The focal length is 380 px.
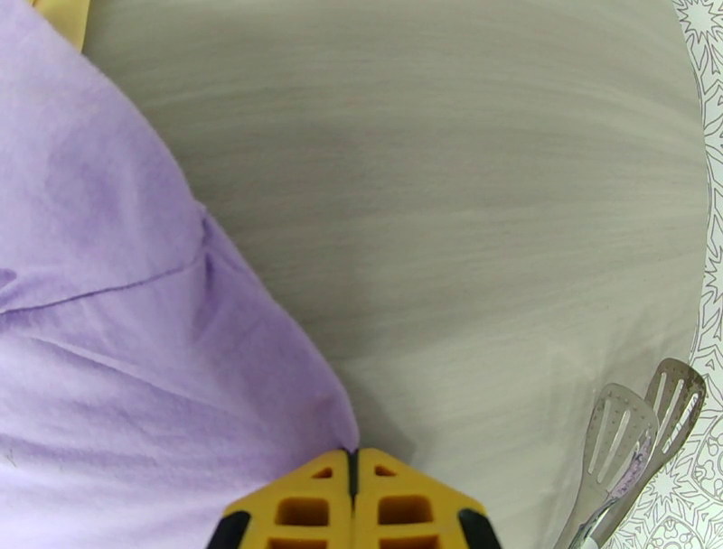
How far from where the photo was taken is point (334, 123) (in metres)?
0.096

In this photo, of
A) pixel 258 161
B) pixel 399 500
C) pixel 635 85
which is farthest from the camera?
pixel 635 85

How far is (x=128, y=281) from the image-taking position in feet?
0.274

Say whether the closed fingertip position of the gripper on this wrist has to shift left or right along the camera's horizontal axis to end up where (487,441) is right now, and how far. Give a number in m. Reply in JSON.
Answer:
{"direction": "right", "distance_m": 0.048}

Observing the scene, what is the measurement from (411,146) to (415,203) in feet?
0.054

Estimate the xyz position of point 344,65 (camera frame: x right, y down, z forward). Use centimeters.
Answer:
(-0.4, -5.9, 9.3)

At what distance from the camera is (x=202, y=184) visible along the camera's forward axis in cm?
9.2

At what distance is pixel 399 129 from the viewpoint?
100 mm

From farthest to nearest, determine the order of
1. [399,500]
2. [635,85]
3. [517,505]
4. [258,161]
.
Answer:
[517,505]
[635,85]
[258,161]
[399,500]

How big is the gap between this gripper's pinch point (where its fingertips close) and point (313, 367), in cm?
3.1

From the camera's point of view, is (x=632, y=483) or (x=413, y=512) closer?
(x=413, y=512)

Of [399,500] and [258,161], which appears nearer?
[399,500]

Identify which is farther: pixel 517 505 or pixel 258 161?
pixel 517 505

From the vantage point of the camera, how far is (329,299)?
107mm

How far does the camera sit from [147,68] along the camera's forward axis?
0.263 feet

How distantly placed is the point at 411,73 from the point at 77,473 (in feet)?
0.551

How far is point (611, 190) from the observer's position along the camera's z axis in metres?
0.123

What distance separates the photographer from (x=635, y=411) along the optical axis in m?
0.121

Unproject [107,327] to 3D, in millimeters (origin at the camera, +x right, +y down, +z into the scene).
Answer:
(-67, 13, 84)

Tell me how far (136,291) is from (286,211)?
4.5 cm

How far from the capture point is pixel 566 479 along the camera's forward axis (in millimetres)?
159

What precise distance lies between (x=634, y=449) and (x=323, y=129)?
0.570 ft

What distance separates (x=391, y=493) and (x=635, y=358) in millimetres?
156

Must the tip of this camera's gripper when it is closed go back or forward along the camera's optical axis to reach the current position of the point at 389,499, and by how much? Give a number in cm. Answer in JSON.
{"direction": "back", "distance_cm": 2.1}

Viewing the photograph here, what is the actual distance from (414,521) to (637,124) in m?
0.172

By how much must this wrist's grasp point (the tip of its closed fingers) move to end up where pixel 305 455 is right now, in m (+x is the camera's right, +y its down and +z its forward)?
(-0.018, 0.002, 0.012)

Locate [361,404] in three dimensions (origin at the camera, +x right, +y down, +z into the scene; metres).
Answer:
(0.001, 0.040, 0.117)
